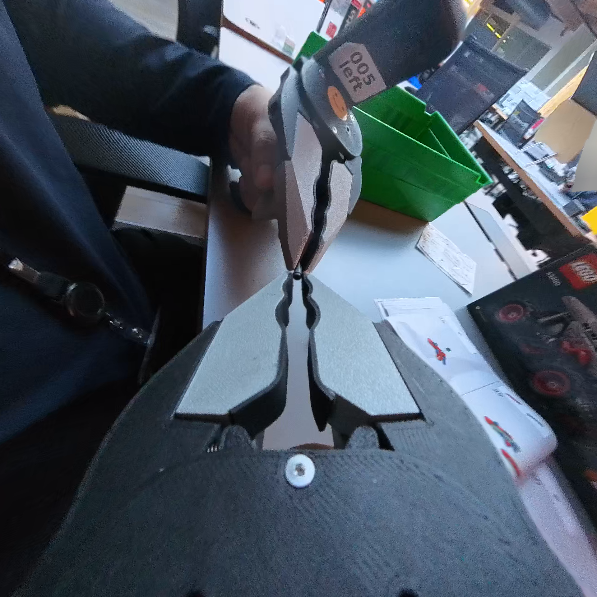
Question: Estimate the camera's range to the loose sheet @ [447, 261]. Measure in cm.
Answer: The range from the camera to the loose sheet @ [447, 261] is 41.2 centimetres.

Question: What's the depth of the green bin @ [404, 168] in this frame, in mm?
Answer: Measured from the camera, the green bin @ [404, 168] is 343 millimetres away.

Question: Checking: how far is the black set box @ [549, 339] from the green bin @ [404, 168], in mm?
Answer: Between the black set box @ [549, 339] and the green bin @ [404, 168], the distance is 271 millimetres.

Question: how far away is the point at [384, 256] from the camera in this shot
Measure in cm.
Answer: From the viewpoint of this photo, the point at [384, 256] is 34.0 centimetres away.

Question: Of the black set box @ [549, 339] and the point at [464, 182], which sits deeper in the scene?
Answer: Between the point at [464, 182] and the black set box @ [549, 339], the one that lies farther from the camera is the point at [464, 182].

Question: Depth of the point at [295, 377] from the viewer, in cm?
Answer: From the lens, the point at [295, 377] is about 19.6 centimetres away.

